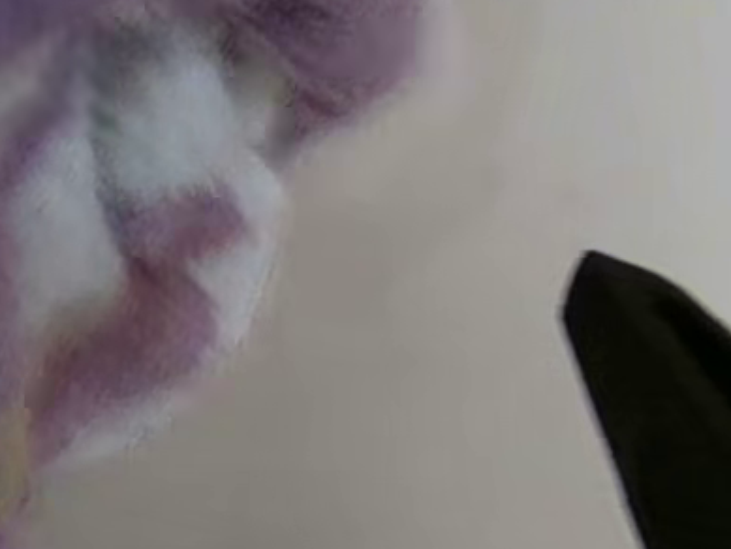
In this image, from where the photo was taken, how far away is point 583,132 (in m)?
0.251

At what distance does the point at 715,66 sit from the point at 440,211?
0.066 m

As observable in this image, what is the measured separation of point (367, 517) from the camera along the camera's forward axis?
24.8 cm

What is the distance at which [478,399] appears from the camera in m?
0.254

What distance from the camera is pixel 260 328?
0.742ft

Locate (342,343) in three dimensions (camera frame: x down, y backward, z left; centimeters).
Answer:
(1.3, -23.6, 0.5)

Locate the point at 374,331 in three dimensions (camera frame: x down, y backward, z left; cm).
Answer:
(1.1, -23.8, -0.1)

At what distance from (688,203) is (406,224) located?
0.066 m

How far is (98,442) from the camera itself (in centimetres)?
17.7

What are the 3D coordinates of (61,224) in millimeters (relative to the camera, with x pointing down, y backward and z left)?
(-6, -139, 36)

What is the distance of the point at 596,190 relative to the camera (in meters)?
0.256

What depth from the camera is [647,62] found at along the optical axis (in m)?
0.255

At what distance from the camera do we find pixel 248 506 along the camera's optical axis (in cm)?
23.4

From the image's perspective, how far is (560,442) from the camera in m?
0.268
